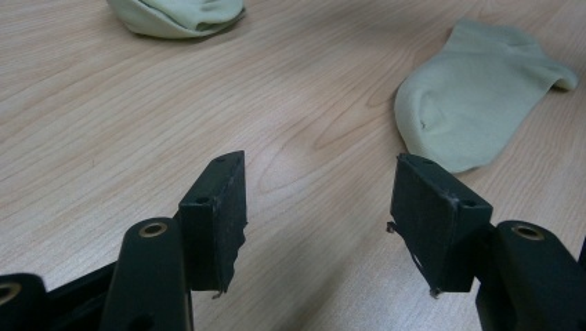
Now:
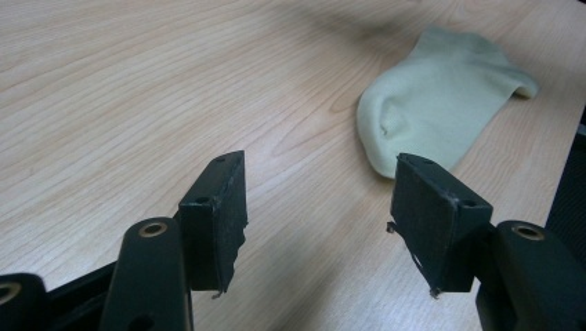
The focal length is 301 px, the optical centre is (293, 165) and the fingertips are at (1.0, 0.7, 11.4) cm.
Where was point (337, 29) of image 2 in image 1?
[368, 24]
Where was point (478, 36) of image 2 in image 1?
[512, 28]
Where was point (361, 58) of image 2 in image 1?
[394, 53]
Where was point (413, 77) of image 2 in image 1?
[449, 71]
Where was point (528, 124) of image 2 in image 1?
[568, 117]
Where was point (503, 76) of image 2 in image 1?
[541, 69]
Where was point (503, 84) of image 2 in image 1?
[541, 77]
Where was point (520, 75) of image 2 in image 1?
[558, 67]
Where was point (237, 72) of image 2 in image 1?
[274, 68]
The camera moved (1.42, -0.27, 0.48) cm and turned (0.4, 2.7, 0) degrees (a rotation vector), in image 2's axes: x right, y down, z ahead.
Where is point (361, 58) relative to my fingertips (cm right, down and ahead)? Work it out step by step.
Same point in image 1: (394, 53)
Lens distortion: small
With the camera's turn undone = (394, 53) rotated by (-0.4, -2.7, 0) degrees = (378, 57)
Disparity in x = 378 - 361 = 17 px
Pixels from centre = 378 - 293 = 85 px
Depth = (focal length × move right - pixels from centre × move ahead) / disparity = (301 × 1.42 - 85 × 0.48) / 17 = (427.42 - 40.8) / 17 = 386.62 / 17 = 22.7 cm
Right of the camera = (x - centre x) × depth / focal length = (361 - 293) × 22.7 / 301 = 5.1 cm
Down from the camera = (y - centre y) × depth / focal length = (58 - 165) × 22.7 / 301 = -8.1 cm
Offset = (right, down, depth) - fingertips = (5.1, -8.1, 22.7) - (1.0, 0.7, 11.4) = (4.1, -8.8, 11.3) cm
If I closed now, would that point be between the fingertips? no
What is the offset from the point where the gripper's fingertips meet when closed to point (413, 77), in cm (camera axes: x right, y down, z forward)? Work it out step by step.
Same point in image 1: (449, 71)
Lens distortion: small
With the camera's turn undone = (449, 71) rotated by (-0.4, -2.7, 0) degrees = (431, 75)
Disparity in x = 431 - 413 = 18 px
Pixels from centre = 431 - 293 = 138 px
Depth = (focal length × move right - pixels from centre × move ahead) / disparity = (301 × 1.42 - 138 × 0.48) / 18 = (427.42 - 66.24) / 18 = 361.18 / 18 = 20.1 cm
Right of the camera = (x - centre x) × depth / focal length = (413 - 293) × 20.1 / 301 = 8.0 cm
Down from the camera = (y - centre y) × depth / focal length = (77 - 165) × 20.1 / 301 = -5.9 cm
Offset = (right, down, depth) - fingertips = (8.0, -5.9, 20.1) - (1.0, 0.7, 11.4) = (7.0, -6.6, 8.7) cm
If I closed now, would that point be between the fingertips? no
